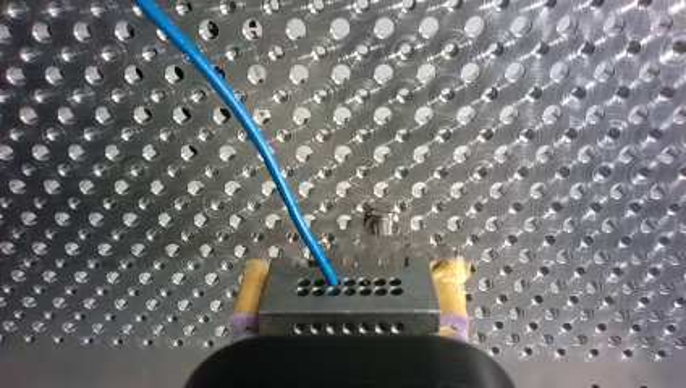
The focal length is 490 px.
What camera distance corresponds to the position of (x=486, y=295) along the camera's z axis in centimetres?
31.1

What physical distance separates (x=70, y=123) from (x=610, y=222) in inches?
12.24

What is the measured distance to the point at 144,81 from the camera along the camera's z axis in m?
0.259

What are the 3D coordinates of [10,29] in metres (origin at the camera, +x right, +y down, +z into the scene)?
(-0.172, -0.091, 0.250)

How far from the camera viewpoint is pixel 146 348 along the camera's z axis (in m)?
0.345

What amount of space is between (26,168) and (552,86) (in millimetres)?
296

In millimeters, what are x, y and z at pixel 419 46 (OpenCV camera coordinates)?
(37, -81, 243)

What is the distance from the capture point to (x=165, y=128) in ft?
0.889

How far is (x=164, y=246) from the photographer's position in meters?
0.306

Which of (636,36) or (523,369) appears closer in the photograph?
(636,36)

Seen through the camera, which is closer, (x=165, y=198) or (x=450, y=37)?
(x=450, y=37)

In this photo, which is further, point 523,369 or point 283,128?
point 523,369

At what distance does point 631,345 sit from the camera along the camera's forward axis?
0.323 metres

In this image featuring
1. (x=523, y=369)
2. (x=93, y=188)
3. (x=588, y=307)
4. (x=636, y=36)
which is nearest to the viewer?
(x=636, y=36)

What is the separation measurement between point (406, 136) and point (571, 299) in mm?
153

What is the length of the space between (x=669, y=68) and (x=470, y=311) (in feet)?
0.576

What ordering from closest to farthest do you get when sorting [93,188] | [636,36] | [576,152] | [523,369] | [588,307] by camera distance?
[636,36] → [576,152] → [93,188] → [588,307] → [523,369]

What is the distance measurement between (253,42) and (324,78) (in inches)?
1.57

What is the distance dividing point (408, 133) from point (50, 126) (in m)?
0.199

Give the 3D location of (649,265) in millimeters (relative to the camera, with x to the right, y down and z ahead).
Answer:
(184, 35, 295)

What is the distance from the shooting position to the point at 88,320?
335 millimetres

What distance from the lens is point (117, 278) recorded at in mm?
320

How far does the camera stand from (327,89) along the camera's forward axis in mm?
256
